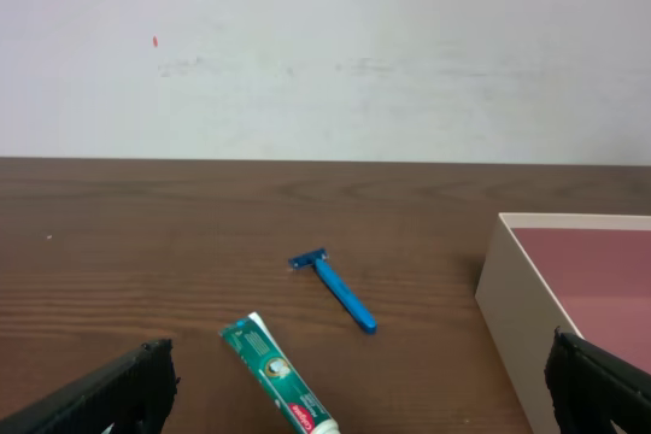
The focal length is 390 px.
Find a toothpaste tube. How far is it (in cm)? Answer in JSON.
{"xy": [247, 336], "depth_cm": 29.8}
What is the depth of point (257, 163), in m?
0.599
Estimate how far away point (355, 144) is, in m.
0.609
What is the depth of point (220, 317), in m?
0.331
